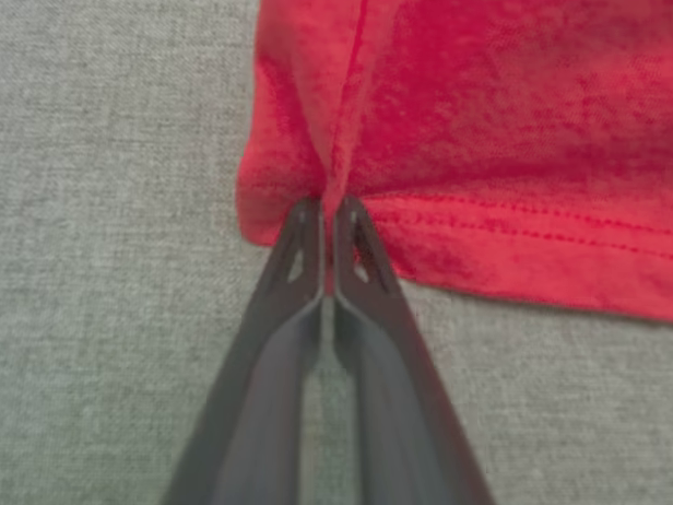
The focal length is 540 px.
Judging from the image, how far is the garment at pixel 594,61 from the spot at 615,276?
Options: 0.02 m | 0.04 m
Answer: 0.04 m
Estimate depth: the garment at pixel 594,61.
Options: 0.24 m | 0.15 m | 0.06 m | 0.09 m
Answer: 0.09 m
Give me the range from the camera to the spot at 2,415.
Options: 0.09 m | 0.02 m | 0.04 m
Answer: 0.09 m
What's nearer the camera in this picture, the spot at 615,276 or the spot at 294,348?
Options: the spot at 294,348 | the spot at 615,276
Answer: the spot at 294,348
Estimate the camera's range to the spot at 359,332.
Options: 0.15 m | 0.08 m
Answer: 0.08 m
